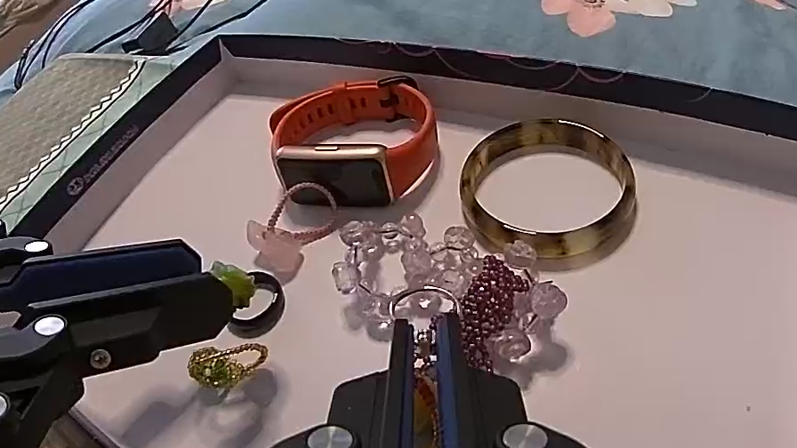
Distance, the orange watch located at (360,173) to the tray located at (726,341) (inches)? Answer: ~5.2 in
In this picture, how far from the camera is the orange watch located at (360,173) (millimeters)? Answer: Approximately 190 mm.
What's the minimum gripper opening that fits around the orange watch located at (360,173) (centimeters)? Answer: My estimate is 6.0 cm.
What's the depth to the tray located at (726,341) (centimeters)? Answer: 14.0 cm from the camera.
